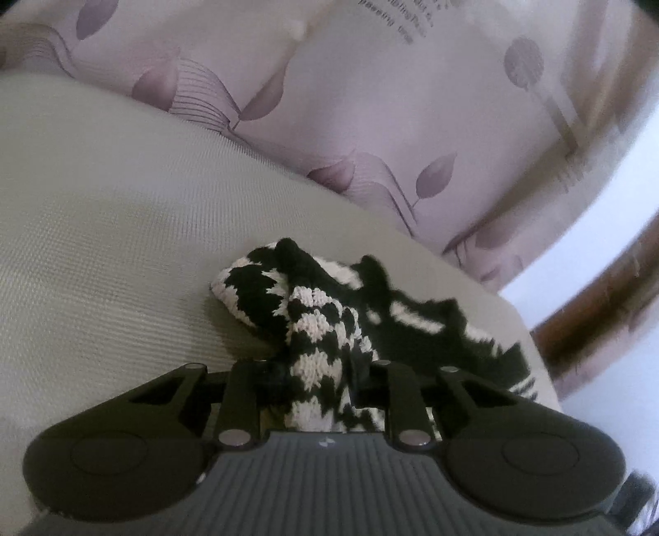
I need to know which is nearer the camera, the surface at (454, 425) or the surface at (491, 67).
The surface at (454, 425).

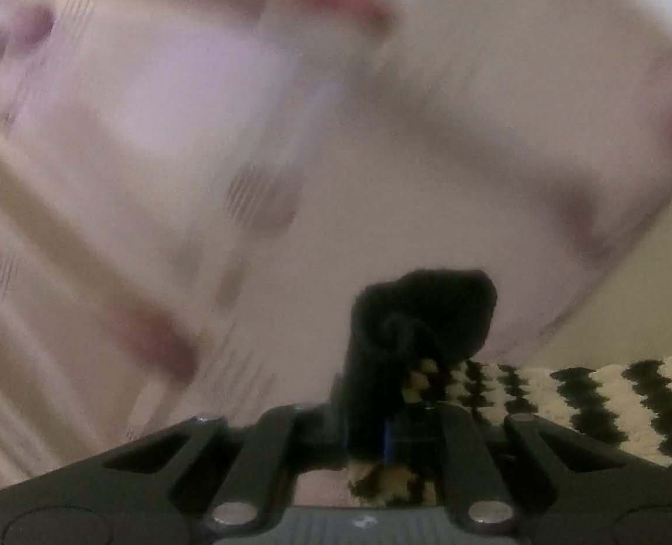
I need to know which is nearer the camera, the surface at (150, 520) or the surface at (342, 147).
The surface at (150, 520).

